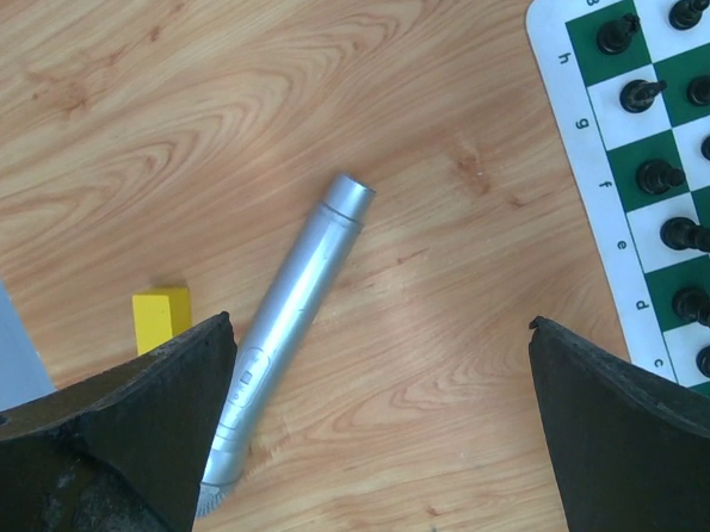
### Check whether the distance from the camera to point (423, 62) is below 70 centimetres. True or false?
true

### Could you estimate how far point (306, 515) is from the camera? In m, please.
0.354 metres

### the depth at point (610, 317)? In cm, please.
29.6 centimetres

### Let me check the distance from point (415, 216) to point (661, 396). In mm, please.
229 millimetres

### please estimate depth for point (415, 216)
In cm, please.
30.8 centimetres

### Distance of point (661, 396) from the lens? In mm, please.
87 millimetres

